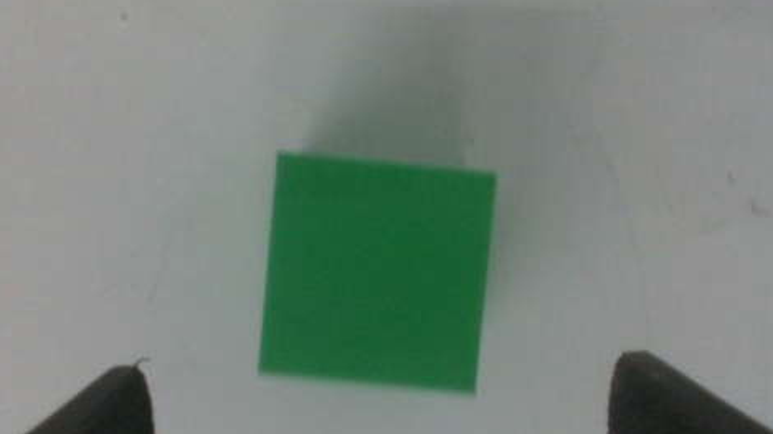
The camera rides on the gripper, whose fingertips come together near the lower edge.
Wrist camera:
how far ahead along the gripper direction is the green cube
0.055 m
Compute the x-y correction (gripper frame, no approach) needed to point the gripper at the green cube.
Right 0.002 m, up 0.000 m
